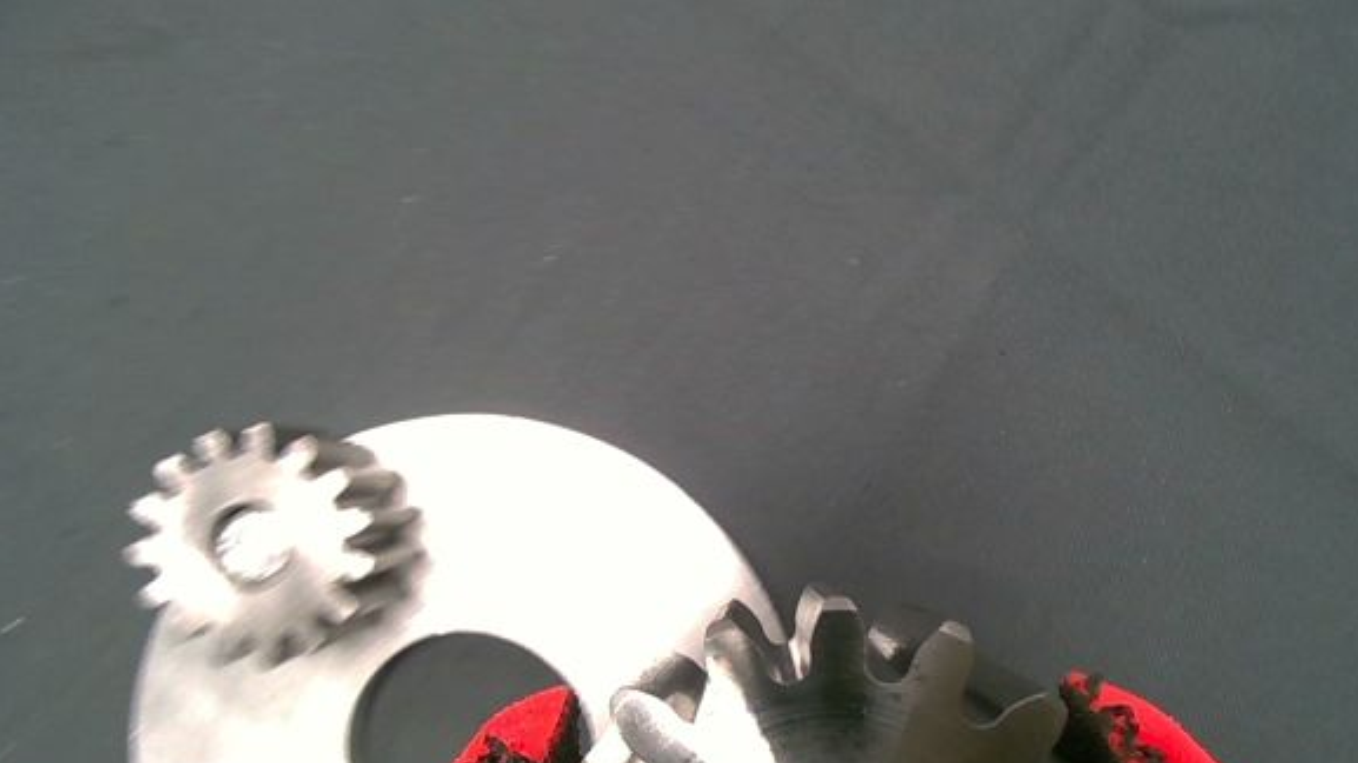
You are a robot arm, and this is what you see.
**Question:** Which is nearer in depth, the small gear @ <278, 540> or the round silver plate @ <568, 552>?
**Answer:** the small gear

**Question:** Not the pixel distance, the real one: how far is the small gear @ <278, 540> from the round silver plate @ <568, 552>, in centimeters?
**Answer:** 5.3 centimeters

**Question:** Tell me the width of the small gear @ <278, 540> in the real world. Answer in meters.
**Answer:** 0.046 meters

